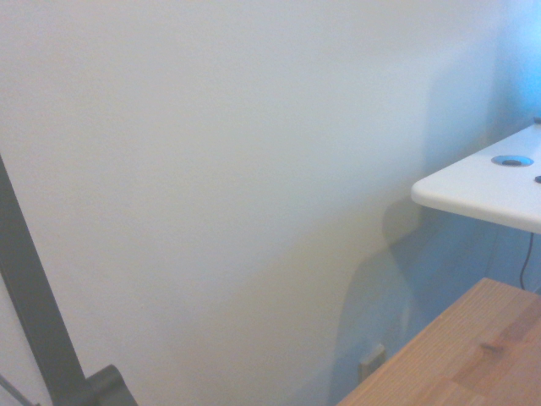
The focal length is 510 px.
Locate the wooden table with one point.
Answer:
(472, 355)

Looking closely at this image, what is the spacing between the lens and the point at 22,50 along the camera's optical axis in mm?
492

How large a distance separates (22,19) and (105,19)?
82 mm

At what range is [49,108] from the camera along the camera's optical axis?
0.523 m

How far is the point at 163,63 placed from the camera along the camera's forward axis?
59.2 cm

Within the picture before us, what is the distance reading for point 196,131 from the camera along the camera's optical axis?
2.122ft

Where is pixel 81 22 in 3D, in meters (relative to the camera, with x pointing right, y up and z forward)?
(-0.188, 0.188, 0.520)

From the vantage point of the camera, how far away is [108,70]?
0.552 metres

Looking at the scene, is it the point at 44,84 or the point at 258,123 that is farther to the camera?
the point at 258,123

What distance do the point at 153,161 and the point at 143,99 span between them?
2.93 inches

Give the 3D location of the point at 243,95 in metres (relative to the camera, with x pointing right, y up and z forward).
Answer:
(-0.032, 0.152, 0.680)

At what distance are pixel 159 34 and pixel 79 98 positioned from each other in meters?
0.117

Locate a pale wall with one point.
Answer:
(212, 186)

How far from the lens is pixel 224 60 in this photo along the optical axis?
64.5 centimetres

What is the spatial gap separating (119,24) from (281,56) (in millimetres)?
238

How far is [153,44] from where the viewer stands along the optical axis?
57.7cm

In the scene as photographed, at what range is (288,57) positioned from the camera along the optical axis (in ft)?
2.345
